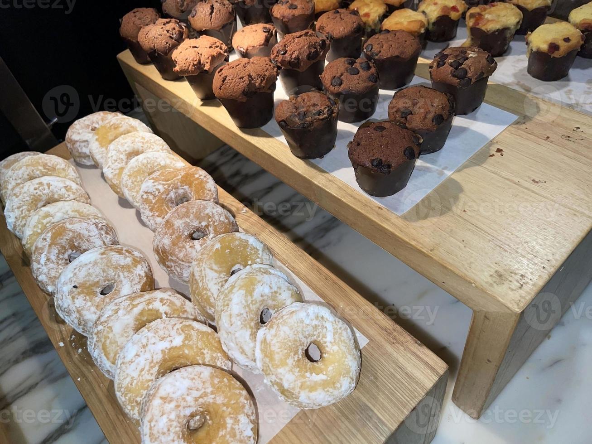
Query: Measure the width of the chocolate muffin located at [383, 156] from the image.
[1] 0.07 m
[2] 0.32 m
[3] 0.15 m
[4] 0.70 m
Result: [1]
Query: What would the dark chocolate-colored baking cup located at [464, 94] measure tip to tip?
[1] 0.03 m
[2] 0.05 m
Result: [2]
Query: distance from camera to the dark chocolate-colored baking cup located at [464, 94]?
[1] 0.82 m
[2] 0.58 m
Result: [2]
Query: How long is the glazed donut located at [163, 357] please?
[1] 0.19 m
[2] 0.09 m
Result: [2]
